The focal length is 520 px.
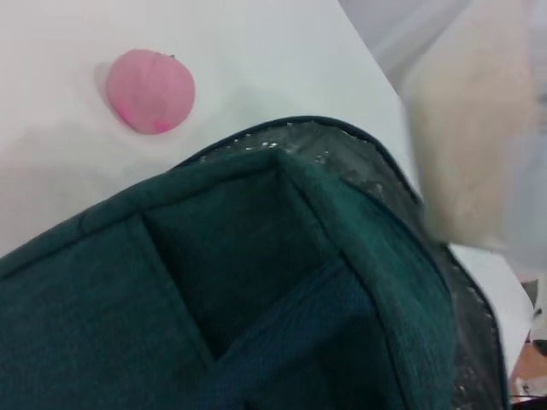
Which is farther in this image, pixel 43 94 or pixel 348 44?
pixel 348 44

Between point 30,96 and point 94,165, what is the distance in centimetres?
6.2

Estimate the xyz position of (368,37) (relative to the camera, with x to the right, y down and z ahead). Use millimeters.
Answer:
(207, -350, 1073)

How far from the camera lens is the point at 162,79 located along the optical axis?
39.9cm

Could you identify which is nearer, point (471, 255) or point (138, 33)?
point (138, 33)

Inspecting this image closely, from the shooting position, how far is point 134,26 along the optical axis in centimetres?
46.2

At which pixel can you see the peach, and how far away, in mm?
(151, 90), 394 mm

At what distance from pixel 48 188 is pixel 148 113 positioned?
10.0cm

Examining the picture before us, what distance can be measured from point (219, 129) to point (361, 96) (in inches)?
11.69

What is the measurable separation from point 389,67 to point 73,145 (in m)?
1.130

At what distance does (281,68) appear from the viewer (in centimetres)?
59.6

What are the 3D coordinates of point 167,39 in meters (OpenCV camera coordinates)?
(-0.093, -0.155, 0.483)

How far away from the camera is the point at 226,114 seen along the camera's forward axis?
0.490 meters

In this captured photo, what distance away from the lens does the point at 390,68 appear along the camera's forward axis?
1362 millimetres

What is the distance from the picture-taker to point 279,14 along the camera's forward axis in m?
0.651

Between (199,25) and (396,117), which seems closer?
(199,25)

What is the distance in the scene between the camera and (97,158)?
37.0cm

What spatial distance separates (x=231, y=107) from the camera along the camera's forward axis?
50.1cm
